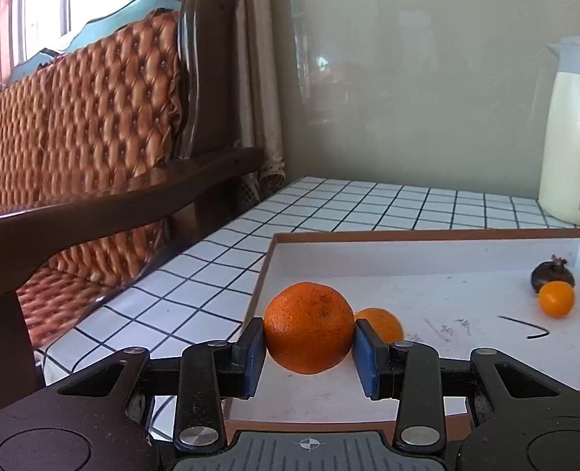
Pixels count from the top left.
In the comparison between point x=100, y=336 and point x=559, y=166, the closer to the camera is point x=100, y=336.
Point x=81, y=77 is at a depth of 28 inches.
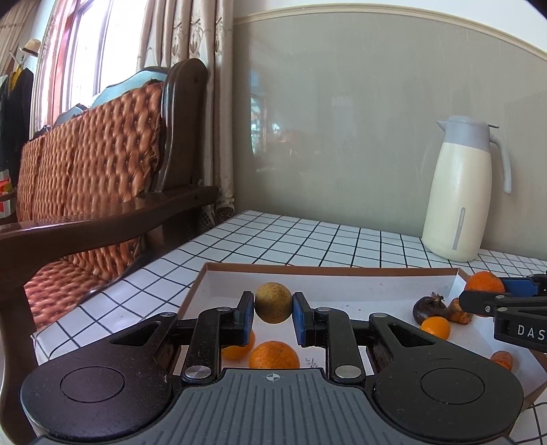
In the comparison between point x=101, y=230 and point x=84, y=154, the closer to the camera is point x=101, y=230.
Point x=365, y=237 is at a depth of 20 inches.
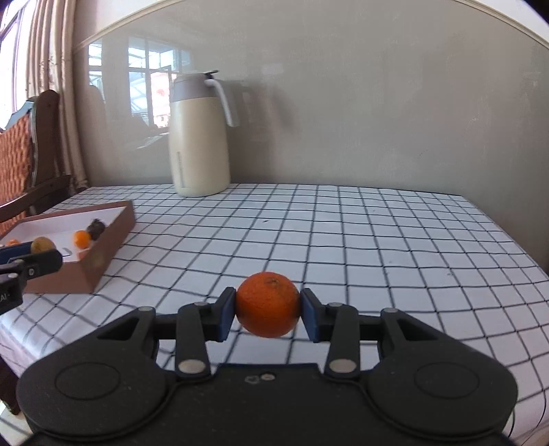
In the comparison between point x=345, y=311 and point x=350, y=385, the closer to the camera is point x=350, y=385.
Point x=149, y=234 is at a depth of 16 inches.
